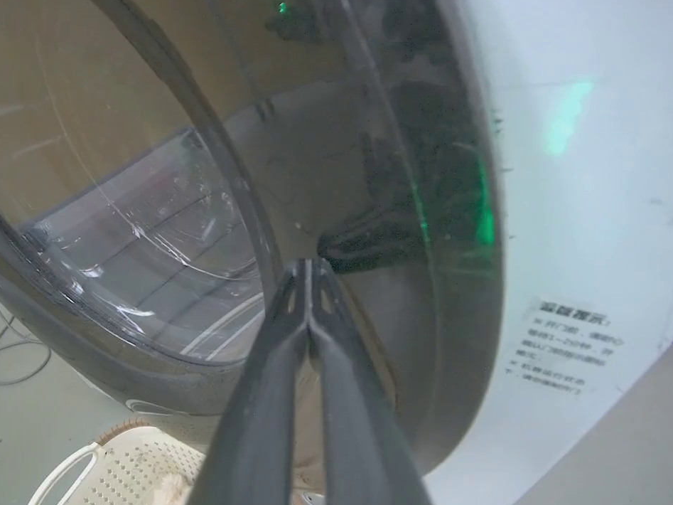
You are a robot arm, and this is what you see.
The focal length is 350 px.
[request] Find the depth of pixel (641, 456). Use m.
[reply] around 0.546m
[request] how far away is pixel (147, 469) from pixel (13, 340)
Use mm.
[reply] around 547mm
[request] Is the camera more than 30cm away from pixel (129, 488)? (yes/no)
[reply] yes
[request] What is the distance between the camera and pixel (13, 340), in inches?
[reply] around 28.3in
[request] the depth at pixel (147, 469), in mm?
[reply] around 470mm
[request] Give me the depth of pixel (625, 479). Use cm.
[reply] around 52.3cm
